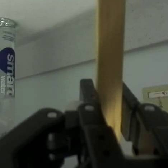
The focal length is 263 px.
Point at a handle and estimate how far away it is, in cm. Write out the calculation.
Location: (111, 12)
Edges: (96, 36), (124, 36)
Size in pixels = 124 - 96 = 28 px
Physical size ≈ 1.5 cm
Depth = focal length * physical size / size in pixels = 263 * 1.5 / 28 = 14.1 cm
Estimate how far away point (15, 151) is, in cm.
9.6
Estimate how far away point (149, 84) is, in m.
0.49
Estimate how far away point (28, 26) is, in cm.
66.9
